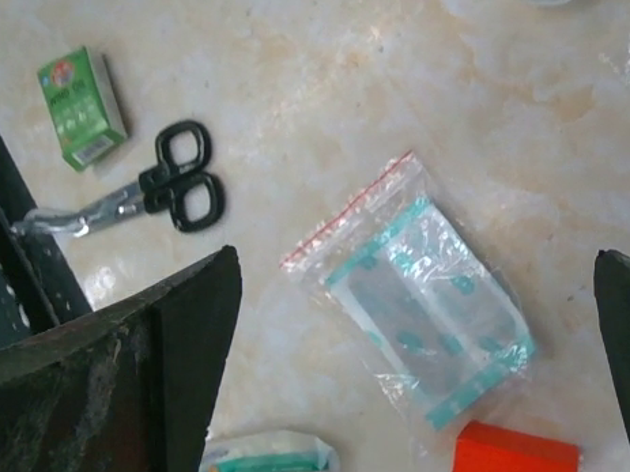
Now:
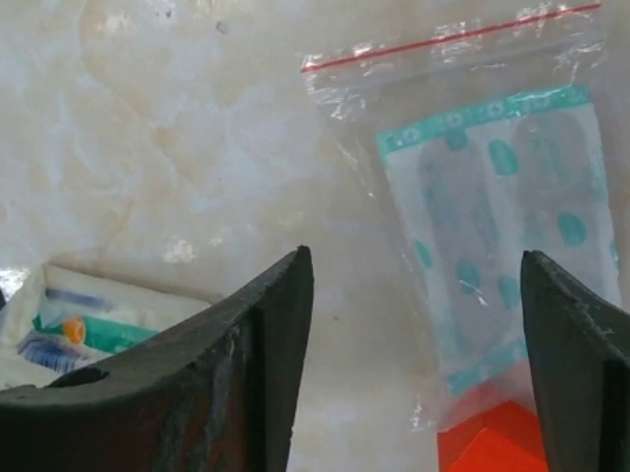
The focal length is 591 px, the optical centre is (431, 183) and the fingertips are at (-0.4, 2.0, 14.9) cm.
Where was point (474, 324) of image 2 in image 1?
[429, 373]
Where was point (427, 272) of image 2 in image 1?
[382, 348]
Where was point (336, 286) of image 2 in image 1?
[352, 387]
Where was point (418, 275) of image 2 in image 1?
[378, 353]
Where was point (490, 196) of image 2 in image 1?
[406, 286]
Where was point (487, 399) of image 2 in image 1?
[463, 424]
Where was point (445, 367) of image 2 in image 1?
[420, 409]
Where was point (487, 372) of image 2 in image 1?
[458, 405]
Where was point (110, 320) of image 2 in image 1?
[227, 460]
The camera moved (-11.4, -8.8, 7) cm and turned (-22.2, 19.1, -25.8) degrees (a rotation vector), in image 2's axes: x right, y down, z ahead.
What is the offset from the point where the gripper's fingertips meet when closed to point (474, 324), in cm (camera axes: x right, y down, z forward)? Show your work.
In image 1: (429, 373)
Lens distortion: small
Corrected for the turn = (429, 373) rotated by (22.2, -19.1, 25.8) degrees = (198, 82)
Parallax in x = 198 − 474 = -276 px
Pixels from centre = 198 − 431 = -233 px
Depth = (focal length × move right − pixels from centre × move ahead) ÷ parallax = (591 × (-11.4) − (-233) × 7) ÷ (-276) = (-6737.4 − (-1631)) ÷ (-276) = -5106.4 ÷ (-276) = 18.5 cm
Right of the camera = (x − centre x) × depth ÷ focal length = (474 − 431) × 18.5 ÷ 591 = 1.3 cm
Down from the camera = (y − centre y) × depth ÷ focal length = (324 − 183) × 18.5 ÷ 591 = 4.4 cm
Offset = (right, down, depth) − fingertips = (1.3, 4.4, 18.5) − (-0.4, 2.0, 14.9) = (1.7, 2.4, 3.6) cm
Between the fingers? no
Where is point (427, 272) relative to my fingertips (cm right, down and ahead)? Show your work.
In image 1: (382, 348)
Lens distortion: small
Corrected for the turn = (382, 348) rotated by (22.2, -19.1, 25.8) degrees = (156, 37)
Parallax in x = 156 − 427 = -271 px
Pixels from centre = 156 − 431 = -275 px
Depth = (focal length × move right − pixels from centre × move ahead) ÷ parallax = (591 × (-11.4) − (-275) × 7) ÷ (-271) = (-6737.4 − (-1925)) ÷ (-271) = -4812.4 ÷ (-271) = 17.8 cm
Right of the camera = (x − centre x) × depth ÷ focal length = (427 − 431) × 17.8 ÷ 591 = -0.1 cm
Down from the camera = (y − centre y) × depth ÷ focal length = (272 − 183) × 17.8 ÷ 591 = 2.7 cm
Offset = (right, down, depth) − fingertips = (-0.1, 2.7, 17.8) − (-0.4, 2.0, 14.9) = (0.3, 0.7, 2.9) cm
Between the fingers? no
